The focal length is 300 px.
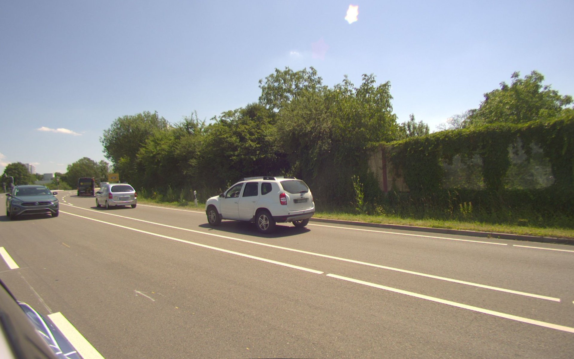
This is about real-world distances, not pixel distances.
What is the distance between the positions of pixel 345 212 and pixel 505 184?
6.23 m

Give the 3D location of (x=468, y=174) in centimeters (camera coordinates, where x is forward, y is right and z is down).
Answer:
(1094, 682, -15)

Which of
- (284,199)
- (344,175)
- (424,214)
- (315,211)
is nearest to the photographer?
(315,211)

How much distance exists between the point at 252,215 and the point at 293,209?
5.74 ft

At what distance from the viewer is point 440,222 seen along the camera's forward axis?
871 centimetres

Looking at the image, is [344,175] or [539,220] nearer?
[539,220]

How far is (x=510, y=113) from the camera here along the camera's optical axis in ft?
79.7

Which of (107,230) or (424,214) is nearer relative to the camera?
(107,230)

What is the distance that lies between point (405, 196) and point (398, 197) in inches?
14.7

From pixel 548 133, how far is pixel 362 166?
644 centimetres

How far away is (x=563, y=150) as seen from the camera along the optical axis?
8961mm

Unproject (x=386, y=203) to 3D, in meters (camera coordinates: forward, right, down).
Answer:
(12.28, 4.28, 1.01)

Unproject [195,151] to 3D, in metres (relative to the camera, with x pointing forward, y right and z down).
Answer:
(26.43, -7.73, -2.31)

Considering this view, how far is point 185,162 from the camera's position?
28.6 m

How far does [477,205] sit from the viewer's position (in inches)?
411

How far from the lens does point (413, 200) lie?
11.9m

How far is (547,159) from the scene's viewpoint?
947 centimetres

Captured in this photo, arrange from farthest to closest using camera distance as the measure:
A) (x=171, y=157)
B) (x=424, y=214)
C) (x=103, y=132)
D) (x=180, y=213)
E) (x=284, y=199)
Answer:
(x=103, y=132), (x=171, y=157), (x=180, y=213), (x=424, y=214), (x=284, y=199)

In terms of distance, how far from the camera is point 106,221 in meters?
12.3

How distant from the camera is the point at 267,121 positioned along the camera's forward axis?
25.6 meters

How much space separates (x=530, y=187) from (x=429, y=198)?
307 centimetres

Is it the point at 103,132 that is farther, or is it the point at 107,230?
the point at 103,132

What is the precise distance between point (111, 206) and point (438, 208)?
1715 centimetres
